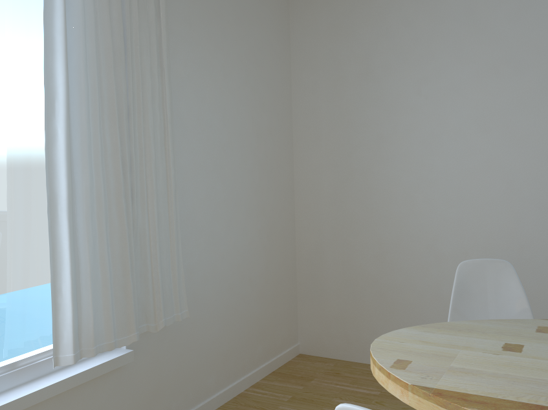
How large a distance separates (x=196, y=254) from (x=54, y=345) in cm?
100

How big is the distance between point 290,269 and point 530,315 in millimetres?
1804

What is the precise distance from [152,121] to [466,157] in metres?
1.95

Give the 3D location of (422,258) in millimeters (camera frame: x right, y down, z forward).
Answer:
(967, 348, 3718)

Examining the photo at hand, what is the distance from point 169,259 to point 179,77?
3.15ft

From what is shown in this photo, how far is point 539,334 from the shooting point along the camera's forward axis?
2118mm

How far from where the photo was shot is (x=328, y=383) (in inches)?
144

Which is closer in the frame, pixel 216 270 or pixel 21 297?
pixel 21 297

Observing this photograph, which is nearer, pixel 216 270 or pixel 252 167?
pixel 216 270

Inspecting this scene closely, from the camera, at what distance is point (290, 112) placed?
4.08 meters

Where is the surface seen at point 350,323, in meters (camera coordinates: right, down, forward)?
(0.53, 0.82, 4.02)

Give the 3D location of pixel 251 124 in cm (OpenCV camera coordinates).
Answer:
(-14, -51, 364)

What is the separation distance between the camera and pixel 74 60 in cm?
236

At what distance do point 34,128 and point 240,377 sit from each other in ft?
6.48

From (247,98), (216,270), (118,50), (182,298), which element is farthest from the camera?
(247,98)

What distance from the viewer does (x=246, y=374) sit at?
3636 millimetres

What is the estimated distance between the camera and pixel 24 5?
232 cm

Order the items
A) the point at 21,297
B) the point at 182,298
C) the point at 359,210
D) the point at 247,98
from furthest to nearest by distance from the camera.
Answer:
the point at 359,210 → the point at 247,98 → the point at 182,298 → the point at 21,297

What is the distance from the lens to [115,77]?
2.53 meters

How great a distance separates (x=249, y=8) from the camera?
3.60 meters

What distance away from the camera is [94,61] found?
2.40 meters

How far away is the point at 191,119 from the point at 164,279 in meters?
0.88

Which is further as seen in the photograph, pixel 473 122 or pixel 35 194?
pixel 473 122
